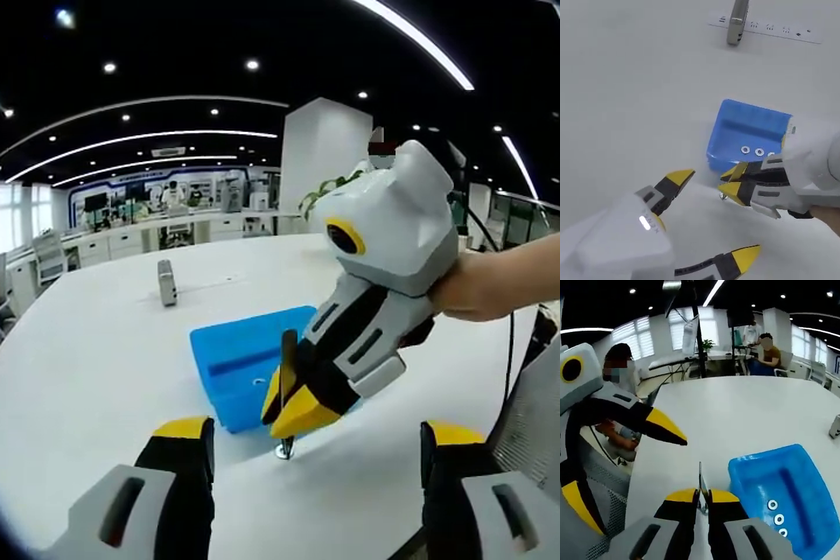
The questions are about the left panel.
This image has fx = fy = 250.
Work out whether the point at (464,216) or the point at (155,167) is the more distant one. Use a full sentence.
In terms of distance to the camera, between the point at (464,216) and the point at (155,167) the larger belongs to the point at (155,167).
Which lies at a shorter distance from the camera: the point at (285,133) or the point at (126,186)? Use a full sentence.
Looking at the point at (285,133) and the point at (126,186), what sits nearer the lens is the point at (285,133).
depth from camera for the point at (268,135)
Use a full sentence.
The picture puts the point at (268,135) at a depth of 4.14 m.
How far away does the point at (481,200) sit from the point where this was shot? Use a full sentence.
From the viewpoint of this photo, the point at (481,200) is 3.67 m away.
Can you tell how far the point at (290,375) is from the camera? Use a full sentence.
Along the camera's viewing axis, the point at (290,375) is 0.14 m out.
